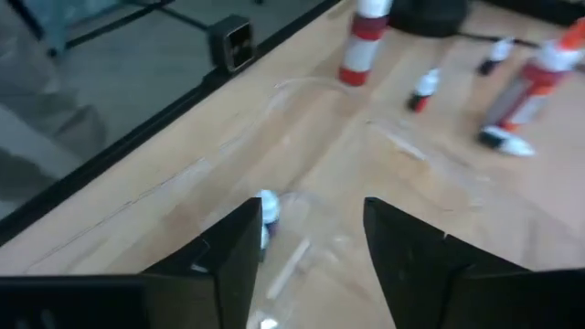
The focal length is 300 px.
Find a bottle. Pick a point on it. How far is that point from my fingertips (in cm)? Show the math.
Where the fingertips would meet: pixel (320, 213), depth ≈ 10.9 cm
Bottle: pixel (518, 103), depth ≈ 27.8 cm
Ahead = object depth - fingertip depth = 27.8 - 10.9 = 16.9 cm
Right of the fingertips ≈ 20.4 cm
Down from the fingertips ≈ -7.4 cm
Straight-line distance = sqrt(ahead^2 + right^2 + down^2) = sqrt(16.9^2 + 20.4^2 + (-7.4)^2) = 27.5 cm
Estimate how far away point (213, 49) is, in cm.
31.1
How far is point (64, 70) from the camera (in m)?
1.563
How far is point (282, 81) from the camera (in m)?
0.342
